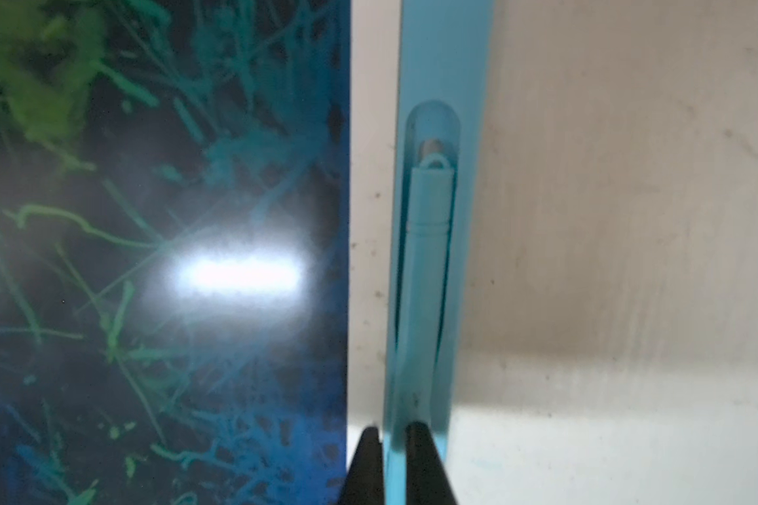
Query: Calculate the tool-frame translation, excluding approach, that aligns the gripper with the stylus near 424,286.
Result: 0.9 centimeters to the right; 3.1 centimeters up
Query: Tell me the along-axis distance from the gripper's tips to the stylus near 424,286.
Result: ~1.5 centimeters
